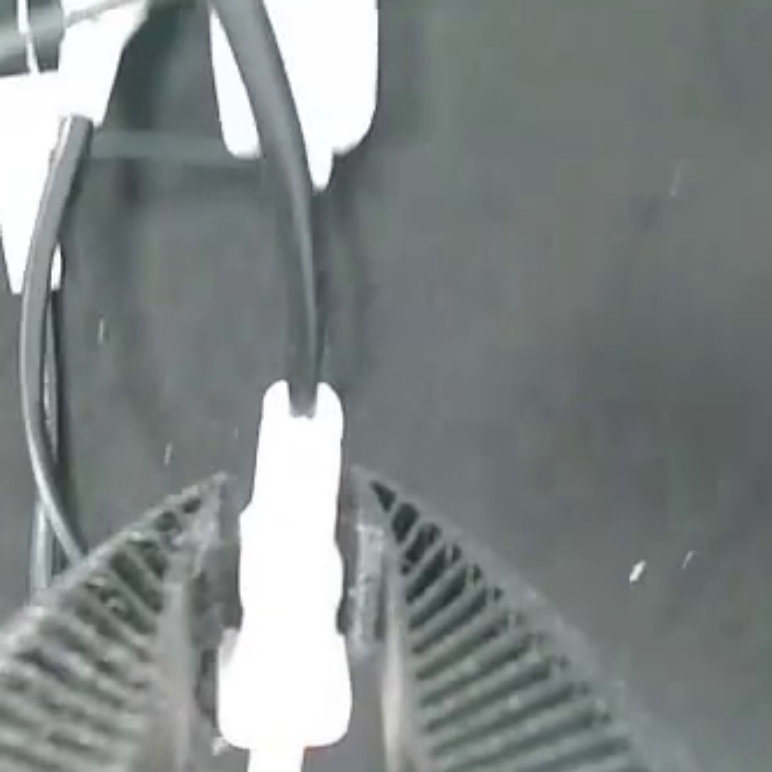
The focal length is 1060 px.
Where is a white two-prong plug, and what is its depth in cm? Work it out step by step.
Location: (283, 605)
Edge pixels: (239, 580), (344, 580)
Apparent span = 344 − 239 = 105 px
True span ≈ 1.2 cm
Depth = focal length × true span / apparent span = 1060 × 1.2 / 105 = 12.1 cm
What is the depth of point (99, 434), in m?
0.221
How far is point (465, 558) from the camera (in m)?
0.113
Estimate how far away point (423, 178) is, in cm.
22.0
